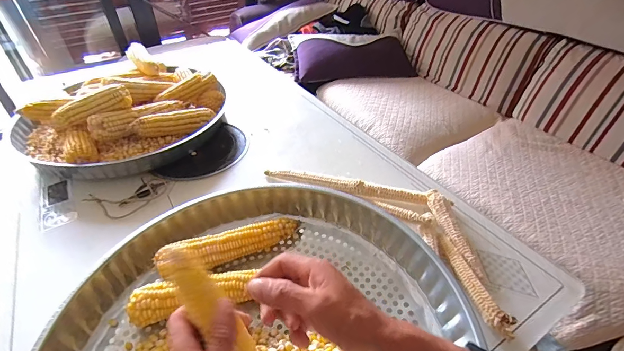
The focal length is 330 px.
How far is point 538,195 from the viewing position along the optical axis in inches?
38.02

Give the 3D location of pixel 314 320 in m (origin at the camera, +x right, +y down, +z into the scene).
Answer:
(0.002, 0.124, 0.285)

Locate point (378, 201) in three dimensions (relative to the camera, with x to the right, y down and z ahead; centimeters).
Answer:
(12.3, 4.8, 61.7)

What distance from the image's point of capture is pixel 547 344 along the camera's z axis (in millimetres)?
933

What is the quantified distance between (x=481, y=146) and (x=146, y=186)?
3.411 ft

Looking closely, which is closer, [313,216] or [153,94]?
[313,216]

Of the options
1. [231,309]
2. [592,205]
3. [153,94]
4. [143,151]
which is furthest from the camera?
[592,205]

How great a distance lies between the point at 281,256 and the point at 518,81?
1.25 m

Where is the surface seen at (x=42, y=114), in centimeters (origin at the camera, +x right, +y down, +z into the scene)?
(-57.6, -12.9, 71.1)

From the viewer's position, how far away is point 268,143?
2.540 ft

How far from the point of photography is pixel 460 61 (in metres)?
1.37

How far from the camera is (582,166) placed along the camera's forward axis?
1.03m

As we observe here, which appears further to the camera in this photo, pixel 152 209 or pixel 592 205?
pixel 592 205

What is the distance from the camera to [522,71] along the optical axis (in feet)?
3.98

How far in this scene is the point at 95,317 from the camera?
1.471 ft

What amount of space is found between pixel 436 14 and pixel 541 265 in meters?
1.29

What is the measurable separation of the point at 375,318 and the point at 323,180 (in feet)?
1.15

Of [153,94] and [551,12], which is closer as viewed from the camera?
[153,94]

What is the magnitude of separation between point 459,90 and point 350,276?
46.27 inches

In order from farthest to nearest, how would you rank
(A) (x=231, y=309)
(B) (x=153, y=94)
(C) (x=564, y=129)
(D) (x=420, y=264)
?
(C) (x=564, y=129), (B) (x=153, y=94), (D) (x=420, y=264), (A) (x=231, y=309)

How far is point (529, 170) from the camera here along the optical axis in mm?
1038

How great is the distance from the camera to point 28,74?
1792 millimetres

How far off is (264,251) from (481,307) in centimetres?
32.3
